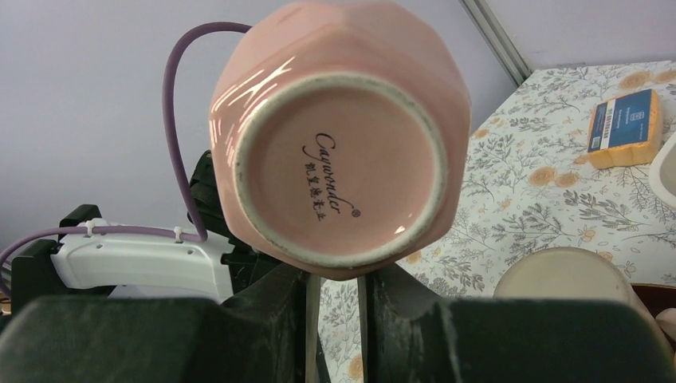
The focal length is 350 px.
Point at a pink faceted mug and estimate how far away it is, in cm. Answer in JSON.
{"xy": [339, 117], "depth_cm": 7.6}
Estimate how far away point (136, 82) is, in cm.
62.7
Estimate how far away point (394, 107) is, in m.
0.07
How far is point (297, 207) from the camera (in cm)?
8.4
